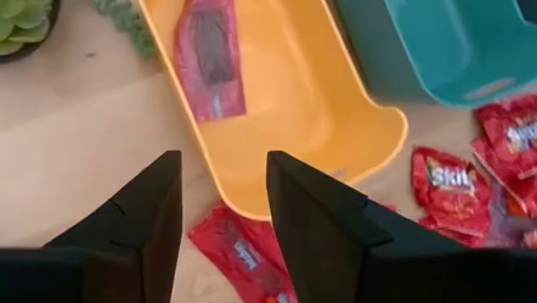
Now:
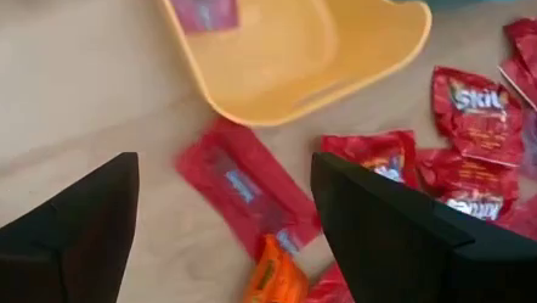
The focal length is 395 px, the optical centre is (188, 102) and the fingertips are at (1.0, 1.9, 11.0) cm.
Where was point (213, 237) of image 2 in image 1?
[221, 299]
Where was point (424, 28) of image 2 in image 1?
[402, 133]
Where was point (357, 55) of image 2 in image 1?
[348, 145]
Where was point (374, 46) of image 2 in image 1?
[362, 140]
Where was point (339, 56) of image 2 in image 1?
[334, 142]
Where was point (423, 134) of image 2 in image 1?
[404, 205]
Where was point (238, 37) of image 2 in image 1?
[244, 123]
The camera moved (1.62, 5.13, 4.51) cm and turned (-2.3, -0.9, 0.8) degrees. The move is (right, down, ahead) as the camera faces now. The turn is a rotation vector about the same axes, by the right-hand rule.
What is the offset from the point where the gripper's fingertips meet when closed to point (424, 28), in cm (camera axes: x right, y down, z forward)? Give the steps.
Match in image 1: (402, 133)
Lens distortion: small
With the camera's turn undone = (402, 133) rotated by (2.3, 0.9, -0.8) degrees = (410, 114)
Shift in y = 114 - 28 = 86 px
Pixels from centre = 114 - 102 = 12 px
Depth = (focal length × move down - pixels from centre × move ahead) / shift = (395 × 5.13 - 12 × 4.51) / 86 = (2026.35 - 54.12) / 86 = 1972.23 / 86 = 22.9 cm
Right of the camera ≈ 13.8 cm
Down from the camera ≈ -4.4 cm
Offset = (right, down, depth) - fingertips = (13.8, -4.4, 22.9) - (1.0, 1.9, 11.0) = (12.8, -6.3, 11.9) cm
Between the fingers? no
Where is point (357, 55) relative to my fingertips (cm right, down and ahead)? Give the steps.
Match in image 1: (348, 145)
Lens distortion: small
With the camera's turn undone = (348, 145) rotated by (2.3, 0.9, -0.8) degrees = (355, 127)
Shift in y = 127 - 55 = 72 px
Pixels from centre = 127 - 102 = 25 px
Depth = (focal length × move down - pixels from centre × move ahead) / shift = (395 × 5.13 - 25 × 4.51) / 72 = (2026.35 - 112.75) / 72 = 1913.6 / 72 = 26.6 cm
Right of the camera = (x - centre x) × depth / focal length = (357 - 188) × 26.6 / 395 = 11.4 cm
Down from the camera = (y - centre y) × depth / focal length = (55 - 102) × 26.6 / 395 = -3.2 cm
Offset = (right, down, depth) - fingertips = (11.4, -3.2, 26.6) - (1.0, 1.9, 11.0) = (10.4, -5.1, 15.6) cm
Between the fingers? no
